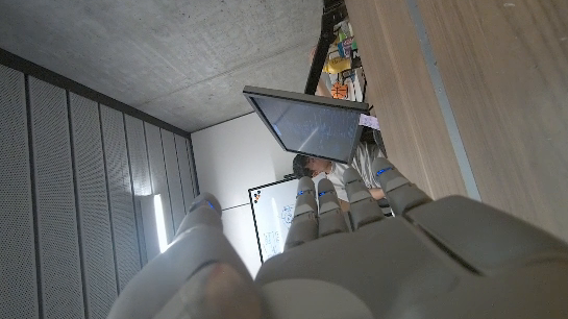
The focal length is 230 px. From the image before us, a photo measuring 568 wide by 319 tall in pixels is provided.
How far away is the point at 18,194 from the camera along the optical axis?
1047 mm

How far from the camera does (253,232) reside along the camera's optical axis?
2.317 m

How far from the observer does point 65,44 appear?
122.2 cm

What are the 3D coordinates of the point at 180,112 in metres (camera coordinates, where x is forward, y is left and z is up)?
(2.159, 0.970, 0.403)

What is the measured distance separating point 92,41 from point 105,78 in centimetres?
32.9

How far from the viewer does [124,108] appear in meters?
1.813

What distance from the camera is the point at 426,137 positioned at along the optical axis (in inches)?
12.11

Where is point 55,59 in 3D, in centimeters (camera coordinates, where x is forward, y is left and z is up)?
(129.6, 129.2, 51.4)

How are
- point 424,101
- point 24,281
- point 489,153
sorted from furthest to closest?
point 24,281
point 424,101
point 489,153

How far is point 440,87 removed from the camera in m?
0.256

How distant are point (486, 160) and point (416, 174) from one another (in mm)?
164

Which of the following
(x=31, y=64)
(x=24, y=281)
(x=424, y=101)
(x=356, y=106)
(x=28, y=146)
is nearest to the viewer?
(x=424, y=101)

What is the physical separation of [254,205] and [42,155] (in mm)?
1427

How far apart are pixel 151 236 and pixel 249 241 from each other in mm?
936

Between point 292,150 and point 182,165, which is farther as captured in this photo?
point 182,165

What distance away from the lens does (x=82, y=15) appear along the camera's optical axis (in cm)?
111.0

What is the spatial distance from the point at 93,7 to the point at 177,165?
4.583 ft

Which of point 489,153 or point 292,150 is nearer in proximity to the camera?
point 489,153

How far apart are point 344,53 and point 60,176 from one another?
66.07 inches

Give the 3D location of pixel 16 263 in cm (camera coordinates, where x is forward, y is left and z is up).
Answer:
(96.9, 120.3, -42.8)

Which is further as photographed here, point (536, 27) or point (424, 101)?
point (424, 101)

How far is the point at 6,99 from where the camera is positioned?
43.79 inches

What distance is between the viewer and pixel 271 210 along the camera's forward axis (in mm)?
2066
